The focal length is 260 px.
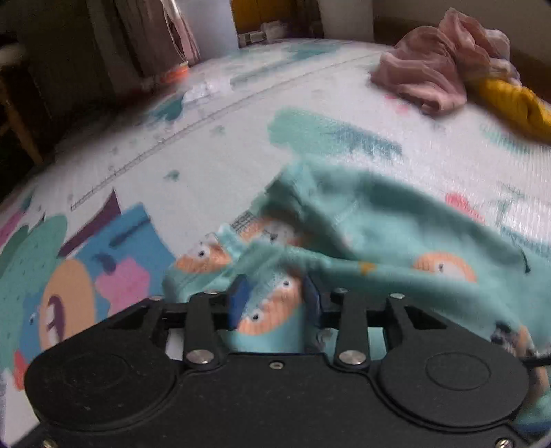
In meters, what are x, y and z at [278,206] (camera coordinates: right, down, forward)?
(0.001, -0.014, 0.218)

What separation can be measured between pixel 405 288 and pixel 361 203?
78mm

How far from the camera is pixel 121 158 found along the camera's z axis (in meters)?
0.41

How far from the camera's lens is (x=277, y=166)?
11.32 inches

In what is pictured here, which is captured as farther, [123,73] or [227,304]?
[123,73]

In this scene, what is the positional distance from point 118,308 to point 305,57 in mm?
876

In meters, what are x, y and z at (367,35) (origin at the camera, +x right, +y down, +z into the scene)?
(0.462, -0.955, 0.987)

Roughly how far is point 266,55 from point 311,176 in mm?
909

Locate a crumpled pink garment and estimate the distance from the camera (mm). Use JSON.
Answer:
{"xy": [430, 76], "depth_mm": 341}

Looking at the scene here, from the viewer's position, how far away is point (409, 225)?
176mm

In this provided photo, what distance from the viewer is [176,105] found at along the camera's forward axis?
0.56 m

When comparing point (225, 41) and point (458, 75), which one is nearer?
point (458, 75)

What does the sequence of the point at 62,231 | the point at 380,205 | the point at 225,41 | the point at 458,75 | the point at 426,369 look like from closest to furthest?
the point at 426,369 < the point at 380,205 < the point at 62,231 < the point at 458,75 < the point at 225,41

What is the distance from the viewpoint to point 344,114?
1.186 feet

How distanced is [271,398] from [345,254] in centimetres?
13.2

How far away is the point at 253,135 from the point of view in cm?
35.4

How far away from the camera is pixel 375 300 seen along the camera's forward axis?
9.8cm

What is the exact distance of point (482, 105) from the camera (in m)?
0.35
